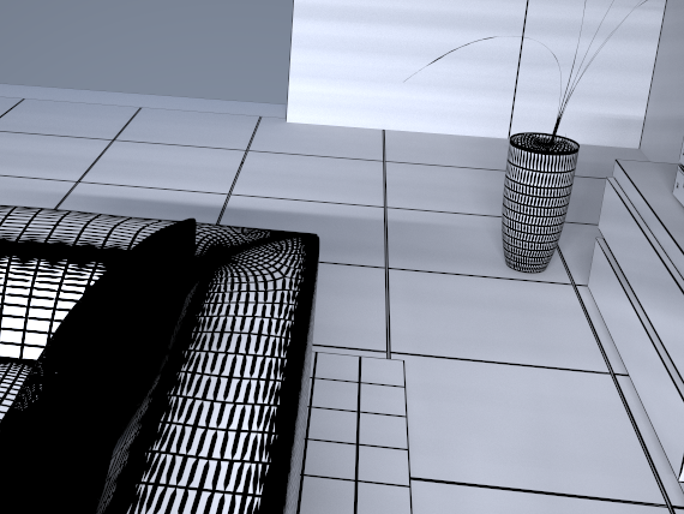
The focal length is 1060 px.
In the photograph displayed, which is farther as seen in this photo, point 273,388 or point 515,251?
point 515,251

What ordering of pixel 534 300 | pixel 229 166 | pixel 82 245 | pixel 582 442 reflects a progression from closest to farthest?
pixel 82 245, pixel 582 442, pixel 534 300, pixel 229 166

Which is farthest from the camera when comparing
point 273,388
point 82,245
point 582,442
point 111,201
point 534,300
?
point 111,201

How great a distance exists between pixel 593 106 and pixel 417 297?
2135 millimetres

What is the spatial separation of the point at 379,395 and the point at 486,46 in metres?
2.66

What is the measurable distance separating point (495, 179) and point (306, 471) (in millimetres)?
2385

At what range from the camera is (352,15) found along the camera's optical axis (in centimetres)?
493

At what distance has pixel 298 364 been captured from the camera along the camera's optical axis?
171 centimetres

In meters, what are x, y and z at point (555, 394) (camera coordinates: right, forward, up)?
(0.55, 2.83, -0.35)

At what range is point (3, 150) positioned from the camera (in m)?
4.38

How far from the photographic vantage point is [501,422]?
2.68 meters

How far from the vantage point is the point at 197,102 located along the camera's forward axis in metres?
5.38

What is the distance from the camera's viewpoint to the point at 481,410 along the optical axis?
8.93ft

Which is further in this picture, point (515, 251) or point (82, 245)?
point (515, 251)

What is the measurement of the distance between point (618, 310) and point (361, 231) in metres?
1.08

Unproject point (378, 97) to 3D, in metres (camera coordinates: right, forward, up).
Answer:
(0.17, 5.07, 0.76)

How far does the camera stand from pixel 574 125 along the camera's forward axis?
5.10m

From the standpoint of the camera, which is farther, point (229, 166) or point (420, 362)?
point (229, 166)

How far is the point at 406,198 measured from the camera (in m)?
4.20

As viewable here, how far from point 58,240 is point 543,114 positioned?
3.42 m

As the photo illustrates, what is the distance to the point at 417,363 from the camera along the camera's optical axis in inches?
115

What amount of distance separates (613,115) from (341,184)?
5.01 feet

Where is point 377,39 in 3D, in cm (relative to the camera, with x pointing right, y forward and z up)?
(16, 497, 102)
